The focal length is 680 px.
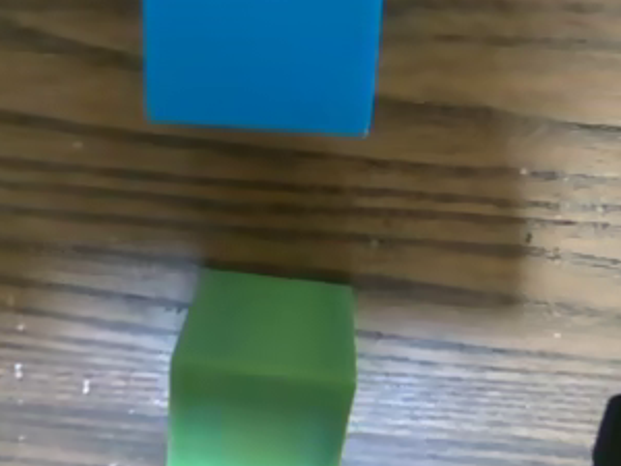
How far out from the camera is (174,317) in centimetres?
12.1

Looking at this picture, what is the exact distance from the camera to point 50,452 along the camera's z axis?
13.5 cm

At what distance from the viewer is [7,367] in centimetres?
12.6

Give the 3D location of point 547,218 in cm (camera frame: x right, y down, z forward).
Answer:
(3.9, -0.2, 11.2)

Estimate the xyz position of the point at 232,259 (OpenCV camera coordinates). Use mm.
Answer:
(-13, 5, 116)

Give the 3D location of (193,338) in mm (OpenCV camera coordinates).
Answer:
(-17, 15, 98)

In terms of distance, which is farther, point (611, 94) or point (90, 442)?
point (90, 442)

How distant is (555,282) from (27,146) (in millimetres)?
91

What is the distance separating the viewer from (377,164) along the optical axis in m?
0.11

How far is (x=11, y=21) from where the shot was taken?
0.327 feet

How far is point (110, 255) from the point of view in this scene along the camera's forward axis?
0.381 ft

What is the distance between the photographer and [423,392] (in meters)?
0.13

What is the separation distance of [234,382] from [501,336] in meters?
0.05

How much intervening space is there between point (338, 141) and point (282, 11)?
0.117 ft

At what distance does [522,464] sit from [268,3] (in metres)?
0.10

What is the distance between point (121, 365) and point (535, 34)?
0.298ft

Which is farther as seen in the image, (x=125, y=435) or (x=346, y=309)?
(x=125, y=435)

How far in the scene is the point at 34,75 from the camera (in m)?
0.10

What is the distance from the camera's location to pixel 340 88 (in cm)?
7.7

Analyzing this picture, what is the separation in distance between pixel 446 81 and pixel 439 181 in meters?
0.02

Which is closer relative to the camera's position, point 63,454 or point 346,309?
point 346,309
